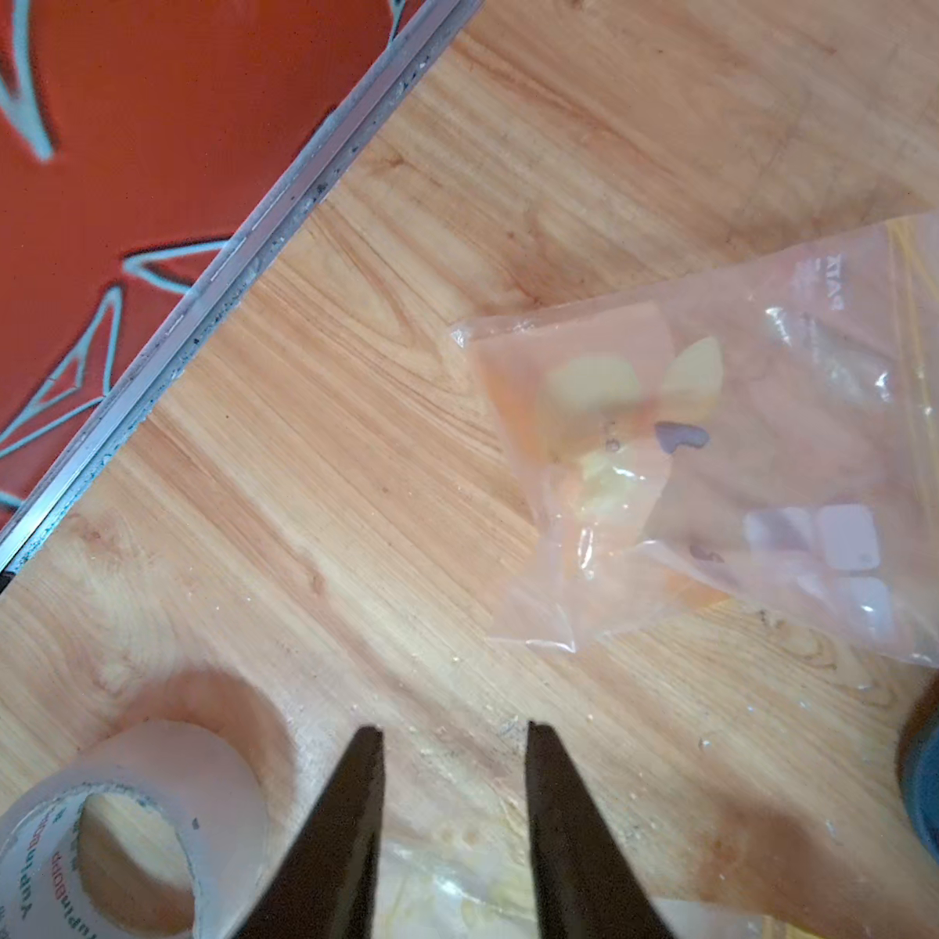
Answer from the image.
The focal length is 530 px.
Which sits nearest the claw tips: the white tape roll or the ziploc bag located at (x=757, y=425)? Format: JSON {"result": "white tape roll"}
